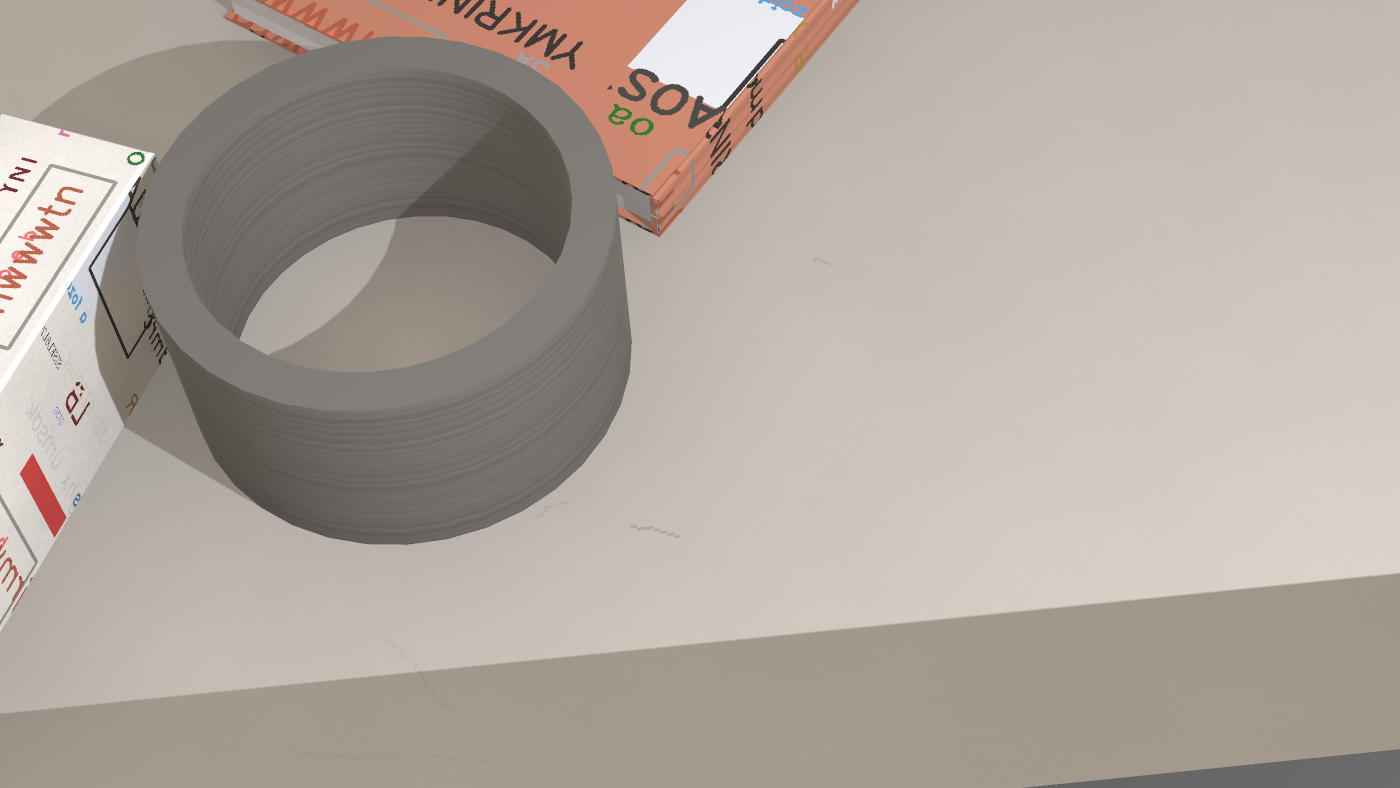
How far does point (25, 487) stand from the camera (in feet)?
1.40

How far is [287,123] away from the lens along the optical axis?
0.45 metres

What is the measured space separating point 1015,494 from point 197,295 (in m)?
0.17

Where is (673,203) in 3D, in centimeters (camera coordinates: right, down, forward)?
(-0.6, -4.2, 48.0)

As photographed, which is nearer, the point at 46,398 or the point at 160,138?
the point at 46,398

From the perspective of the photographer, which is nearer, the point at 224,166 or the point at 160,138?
the point at 224,166

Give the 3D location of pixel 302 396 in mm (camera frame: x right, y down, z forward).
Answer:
(-73, 0, 403)

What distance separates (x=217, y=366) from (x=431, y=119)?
82mm

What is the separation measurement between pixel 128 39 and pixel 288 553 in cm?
15.2

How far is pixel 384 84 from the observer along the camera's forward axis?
0.45 metres

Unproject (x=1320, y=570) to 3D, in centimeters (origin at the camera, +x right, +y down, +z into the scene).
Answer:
(12.1, 3.4, 42.9)

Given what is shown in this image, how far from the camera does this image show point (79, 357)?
1.418 feet

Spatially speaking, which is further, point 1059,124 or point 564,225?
point 1059,124

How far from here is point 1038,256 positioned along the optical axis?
47.5 cm

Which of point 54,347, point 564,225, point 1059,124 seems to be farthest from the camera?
point 1059,124

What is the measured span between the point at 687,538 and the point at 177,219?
11.8 centimetres

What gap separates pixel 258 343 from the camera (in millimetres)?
469

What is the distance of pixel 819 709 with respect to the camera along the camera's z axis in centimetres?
41.6

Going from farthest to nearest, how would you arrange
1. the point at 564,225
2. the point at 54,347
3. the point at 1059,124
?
the point at 1059,124 → the point at 564,225 → the point at 54,347

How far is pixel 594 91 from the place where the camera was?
48.8 cm

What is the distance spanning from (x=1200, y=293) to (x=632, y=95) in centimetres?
13.1

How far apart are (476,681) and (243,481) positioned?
65 mm

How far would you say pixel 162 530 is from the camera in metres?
0.44
